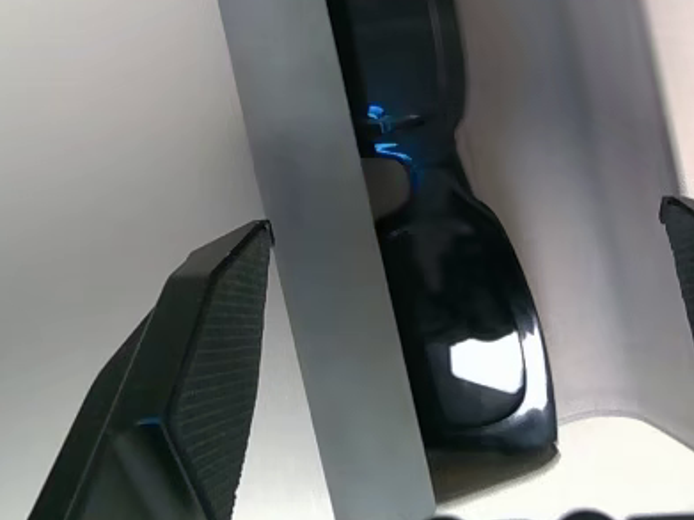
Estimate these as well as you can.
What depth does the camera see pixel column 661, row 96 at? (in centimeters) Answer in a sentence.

Measured from the camera, pixel column 661, row 96 is 14 cm away.

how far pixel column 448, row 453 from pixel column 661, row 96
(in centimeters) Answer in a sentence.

The estimated distance from pixel column 661, row 96 to pixel column 448, row 453 is 9 cm.

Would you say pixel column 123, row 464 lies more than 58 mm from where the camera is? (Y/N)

Y

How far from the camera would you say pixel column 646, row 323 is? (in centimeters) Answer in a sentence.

From the viewpoint of this photo, pixel column 646, row 323 is 17 cm away.

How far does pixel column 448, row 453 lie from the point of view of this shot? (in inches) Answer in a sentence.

From where the picture was taken, pixel column 448, row 453 is about 6 in away.

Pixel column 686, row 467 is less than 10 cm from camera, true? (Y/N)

N

